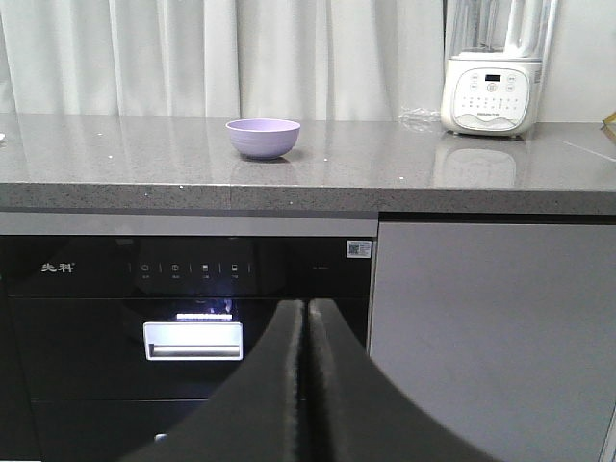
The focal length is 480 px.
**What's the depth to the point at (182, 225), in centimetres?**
Looks like 73.6 centimetres.

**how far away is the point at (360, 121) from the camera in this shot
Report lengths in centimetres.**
Somewhere near 128.8 centimetres.

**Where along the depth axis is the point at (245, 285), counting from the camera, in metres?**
It's about 0.779 metres away.

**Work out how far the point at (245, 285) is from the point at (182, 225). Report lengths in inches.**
About 5.6 inches.

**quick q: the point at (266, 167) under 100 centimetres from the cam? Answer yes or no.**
Yes.

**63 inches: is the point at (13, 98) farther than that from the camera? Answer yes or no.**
No.

